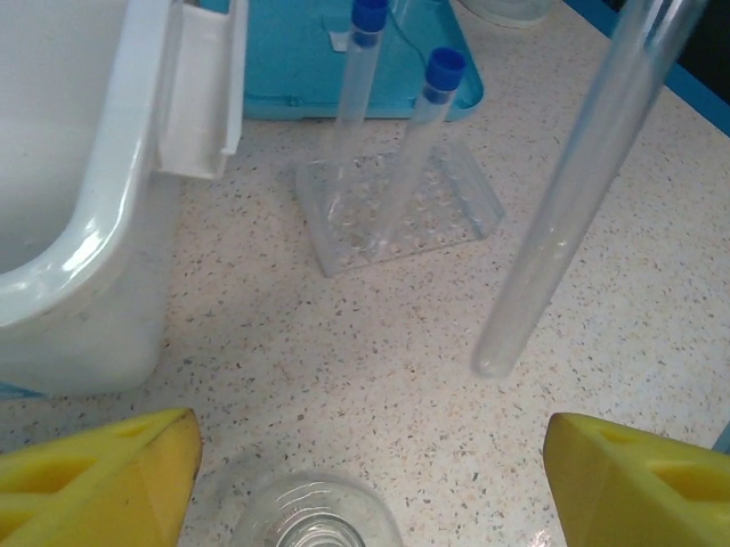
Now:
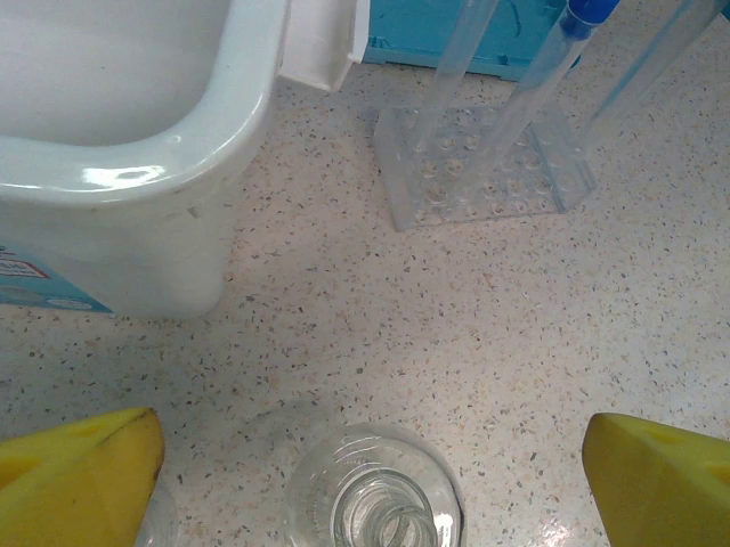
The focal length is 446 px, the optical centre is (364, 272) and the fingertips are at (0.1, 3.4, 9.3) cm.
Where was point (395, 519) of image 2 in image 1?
out of view
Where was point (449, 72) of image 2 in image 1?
[348, 127]
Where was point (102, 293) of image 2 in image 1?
[30, 383]
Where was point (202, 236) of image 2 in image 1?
[110, 323]
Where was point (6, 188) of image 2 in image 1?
out of view
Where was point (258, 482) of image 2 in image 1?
[208, 543]
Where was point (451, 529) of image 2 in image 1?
out of view
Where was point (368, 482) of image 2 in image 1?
[303, 530]
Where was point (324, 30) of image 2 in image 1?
[206, 121]
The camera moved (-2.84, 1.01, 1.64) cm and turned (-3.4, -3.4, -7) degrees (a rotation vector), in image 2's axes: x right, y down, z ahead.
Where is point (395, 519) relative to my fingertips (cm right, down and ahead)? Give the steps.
In image 1: out of view, so can't triangulate
Estimated depth ~ 15.2 cm
Right of the camera = (x - centre x) * depth / focal length = (395 - 364) * 15.2 / 446 = 1.1 cm
Down from the camera = (y - centre y) * depth / focal length = (519 - 272) * 15.2 / 446 = 8.4 cm
From the fingertips = (right, down, depth) - fingertips = (1.1, 8.4, 15.2) - (0.1, 3.4, 9.3) = (1.0, 5.0, 5.9) cm
Between the fingers? no
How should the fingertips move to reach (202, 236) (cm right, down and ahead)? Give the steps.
In image 1: (110, 323)
Lens distortion: small
Without the rotation = (110, 323) rotated by (3.4, 3.4, 7) degrees = (142, 267)
Parallax in x = 142 - 202 = -60 px
Pixels from centre = 142 - 364 = -222 px
Depth = (focal length * move right - pixels from centre * move ahead) / parallax = (446 * (-2.84) - (-222) * 1.64) / (-60) = (-1266.64 - (-364.08)) / (-60) = -902.56 / (-60) = 15.0 cm
Right of the camera = (x - centre x) * depth / focal length = (202 - 364) * 15.0 / 446 = -5.4 cm
Down from the camera = (y - centre y) * depth / focal length = (236 - 272) * 15.0 / 446 = -1.2 cm
From the fingertips = (right, down, depth) - fingertips = (-5.4, -1.2, 15.0) - (0.1, 3.4, 9.3) = (-5.5, -4.6, 5.7) cm
Between the fingers? no
